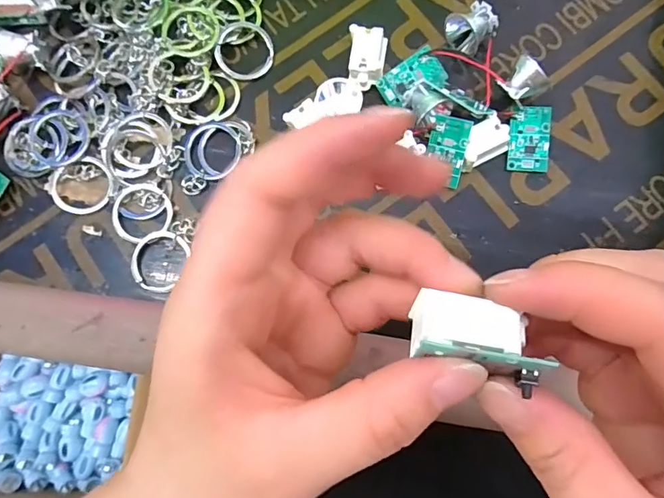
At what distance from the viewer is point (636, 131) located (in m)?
0.23

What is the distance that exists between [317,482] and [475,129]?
173 millimetres

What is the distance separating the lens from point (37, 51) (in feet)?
0.84

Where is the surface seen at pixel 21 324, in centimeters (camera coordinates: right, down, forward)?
(-14.4, 3.5, 23.3)

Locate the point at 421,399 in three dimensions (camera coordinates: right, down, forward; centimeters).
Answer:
(2.1, 3.6, 11.3)

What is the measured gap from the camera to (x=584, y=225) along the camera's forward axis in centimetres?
22.6

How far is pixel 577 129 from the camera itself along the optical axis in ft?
0.77

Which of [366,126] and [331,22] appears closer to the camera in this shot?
[366,126]

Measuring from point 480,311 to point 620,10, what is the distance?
0.730 feet

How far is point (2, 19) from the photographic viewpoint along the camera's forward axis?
0.26 metres

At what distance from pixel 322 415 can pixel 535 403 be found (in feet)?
0.17

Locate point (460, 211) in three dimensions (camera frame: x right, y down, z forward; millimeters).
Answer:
(64, -19, 235)

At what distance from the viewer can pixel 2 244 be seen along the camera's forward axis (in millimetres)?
253

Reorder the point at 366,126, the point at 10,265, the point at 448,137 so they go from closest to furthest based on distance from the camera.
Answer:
the point at 366,126
the point at 448,137
the point at 10,265

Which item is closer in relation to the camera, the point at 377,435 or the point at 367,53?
the point at 377,435

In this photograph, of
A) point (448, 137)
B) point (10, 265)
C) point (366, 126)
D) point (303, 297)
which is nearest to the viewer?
point (366, 126)

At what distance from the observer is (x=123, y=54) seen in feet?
0.84

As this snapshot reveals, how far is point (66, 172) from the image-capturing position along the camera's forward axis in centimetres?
25.1

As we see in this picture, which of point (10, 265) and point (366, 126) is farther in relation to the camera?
point (10, 265)

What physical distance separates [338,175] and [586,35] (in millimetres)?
205

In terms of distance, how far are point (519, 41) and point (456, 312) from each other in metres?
0.19

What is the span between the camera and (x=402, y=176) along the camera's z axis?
12.7cm

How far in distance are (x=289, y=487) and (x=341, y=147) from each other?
81 millimetres
